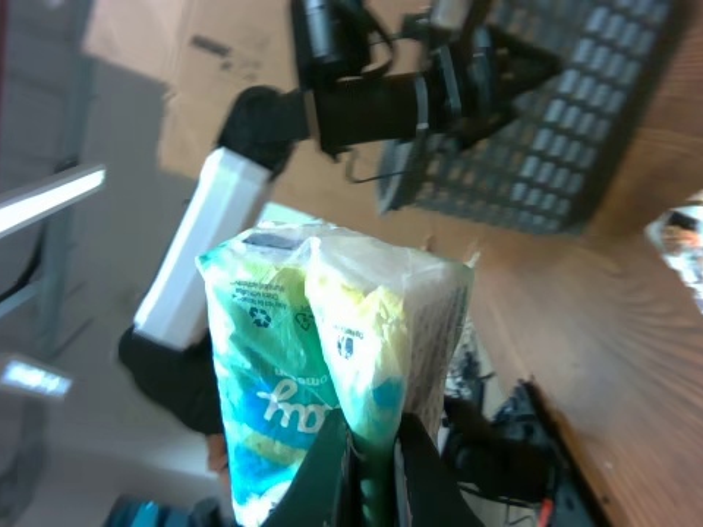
From the lens, the spot at (459, 233) is about 101.4 cm away.
In this image, the depth of the spot at (281, 75) is roughly 86.7 cm.
The spot at (281, 75) and the spot at (251, 76) are 5.5 cm apart.
Given the spot at (251, 76) and the spot at (30, 312), the farther one from the lens is the spot at (30, 312).
In this photo, of the spot at (59, 145) and the spot at (592, 314), the more distant one is the spot at (59, 145).
